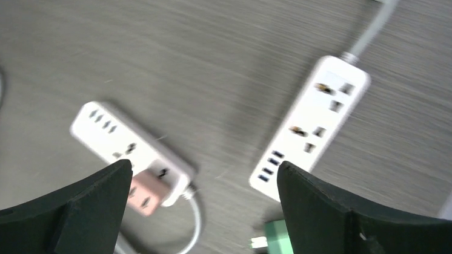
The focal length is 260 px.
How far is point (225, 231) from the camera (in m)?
0.334
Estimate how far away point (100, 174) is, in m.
0.119
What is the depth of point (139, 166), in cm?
31.2
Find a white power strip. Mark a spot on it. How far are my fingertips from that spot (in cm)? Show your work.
Where the fingertips would meet: pixel (202, 165), depth ≈ 14.9 cm
White power strip: pixel (338, 81), depth ≈ 25.8 cm
Ahead = object depth − fingertip depth = 25.8 − 14.9 = 10.9 cm
Right of the fingertips ≈ 13.2 cm
Down from the fingertips ≈ -6.9 cm
Straight-line distance = √(ahead² + right² + down²) = √(10.9² + 13.2² + (-6.9)²) = 18.5 cm
